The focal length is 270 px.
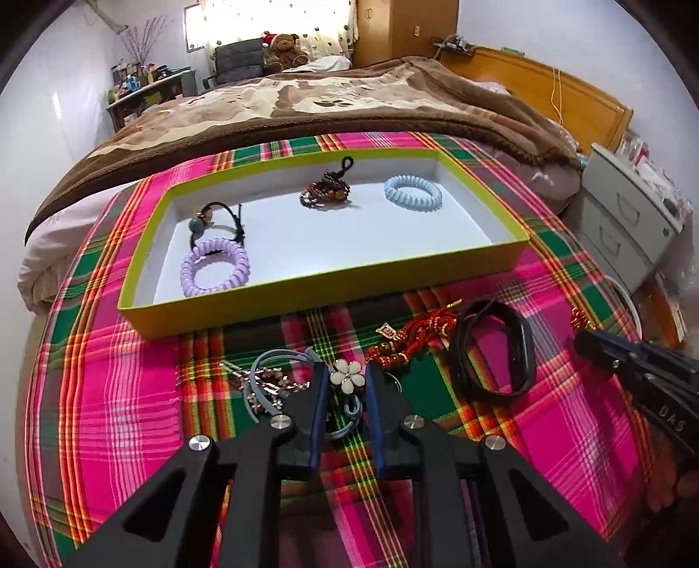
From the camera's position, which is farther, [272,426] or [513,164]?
[513,164]

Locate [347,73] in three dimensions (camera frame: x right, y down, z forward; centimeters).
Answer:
(1.3, -143.2, 124.1)

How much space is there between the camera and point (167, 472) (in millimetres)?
47

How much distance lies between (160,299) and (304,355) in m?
0.117

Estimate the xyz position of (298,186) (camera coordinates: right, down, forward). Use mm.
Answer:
(-45, -109, 238)

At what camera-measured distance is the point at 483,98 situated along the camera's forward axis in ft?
2.382

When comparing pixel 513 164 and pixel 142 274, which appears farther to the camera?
pixel 513 164

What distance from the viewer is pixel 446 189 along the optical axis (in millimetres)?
248

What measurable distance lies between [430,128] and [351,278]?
0.486 meters

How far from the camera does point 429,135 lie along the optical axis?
0.343 metres

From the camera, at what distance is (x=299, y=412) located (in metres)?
0.081

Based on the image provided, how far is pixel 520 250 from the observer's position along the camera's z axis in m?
0.164

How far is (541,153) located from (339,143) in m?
0.625

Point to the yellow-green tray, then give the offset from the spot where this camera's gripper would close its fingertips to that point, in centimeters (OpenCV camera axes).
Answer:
(332, 297), offset (-0.7, -3.7, 2.2)

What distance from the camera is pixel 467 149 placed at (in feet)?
1.061

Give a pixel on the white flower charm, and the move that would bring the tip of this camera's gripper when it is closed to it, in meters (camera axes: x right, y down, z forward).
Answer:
(347, 379), offset (0.001, 0.000, -0.016)

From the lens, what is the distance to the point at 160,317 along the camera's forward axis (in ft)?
0.418

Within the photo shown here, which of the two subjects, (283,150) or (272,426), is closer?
(272,426)

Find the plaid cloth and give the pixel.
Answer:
(109, 393)

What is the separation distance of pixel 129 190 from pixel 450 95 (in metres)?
1.313
